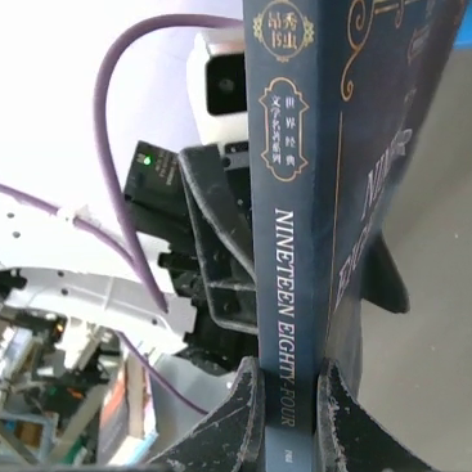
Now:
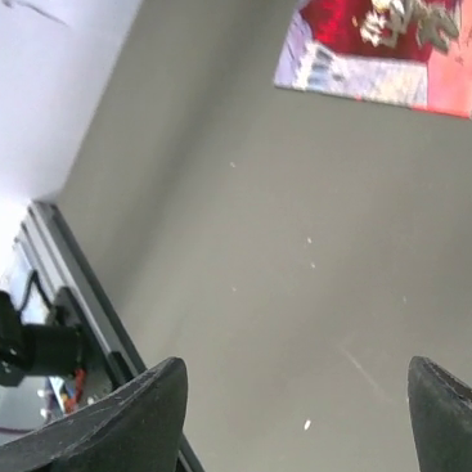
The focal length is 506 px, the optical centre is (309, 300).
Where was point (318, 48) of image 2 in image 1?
out of view
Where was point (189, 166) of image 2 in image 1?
[414, 226]
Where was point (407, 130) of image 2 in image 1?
out of view
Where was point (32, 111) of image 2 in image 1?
hidden
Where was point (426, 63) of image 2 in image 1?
out of view
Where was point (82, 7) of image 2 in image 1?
hidden
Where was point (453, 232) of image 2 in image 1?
out of view
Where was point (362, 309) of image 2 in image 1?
out of view
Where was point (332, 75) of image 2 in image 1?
out of view
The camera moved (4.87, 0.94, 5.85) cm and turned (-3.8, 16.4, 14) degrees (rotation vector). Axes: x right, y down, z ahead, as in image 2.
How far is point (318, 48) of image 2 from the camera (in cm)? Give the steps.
In image 1: out of view, so can't triangulate
Estimated depth ~ 41.0 cm
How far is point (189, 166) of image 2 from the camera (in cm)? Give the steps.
In image 1: (414, 226)
Lens distortion: small
With the camera's turn undone = (414, 226) rotated by (3.8, -16.4, -14) degrees = (244, 187)
Parallax in x = 244 - 189 = 55 px
Pixels from centre = 244 - 309 = -65 px
Depth = (focal length * move right - pixels from centre * move ahead) / parallax = (506 * 4.87 - (-65) * 5.85) / 55 = (2464.22 - (-380.25)) / 55 = 2844.47 / 55 = 51.7 cm
